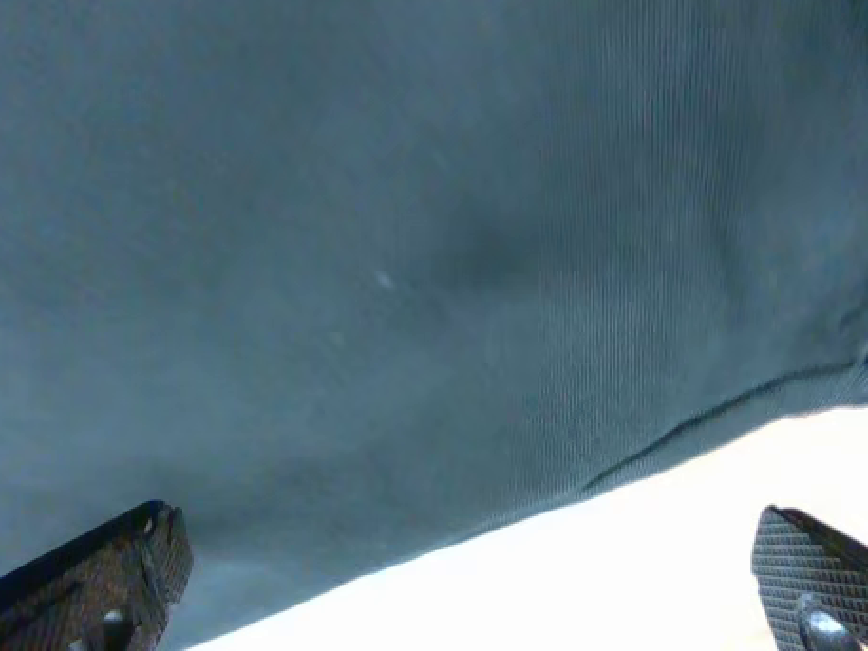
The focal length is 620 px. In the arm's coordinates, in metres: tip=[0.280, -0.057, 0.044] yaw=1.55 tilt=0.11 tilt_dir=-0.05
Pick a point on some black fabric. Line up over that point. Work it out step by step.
Black fabric: pixel (369, 251)
Going straight down, the gripper lands at: (473, 331)
Gap right in the picture ≈ -0.022 m
Gap up in the picture ≈ 0.021 m
Picture right, in the arm's axes = (cos(yaw), sin(yaw)) = (cos(1.55), sin(1.55)) = (0.021, 1.000)
Picture up, in the arm's axes = (-sin(yaw), cos(yaw)) = (-1.000, 0.021)
Move = gap right * picture right + gap up * picture up = -0.022 * (0.021, 1.000) + 0.021 * (-1.000, 0.021) = (-0.021, -0.022) m
Target = tip + move = (0.280, -0.057) + (-0.021, -0.022) = (0.259, -0.079) m
Length of the move = sqrt((-0.021)^2 + (-0.022)^2) = 0.030 m
Lined up before the move (within 0.02 m)? 0.030 >= 0.02, so no
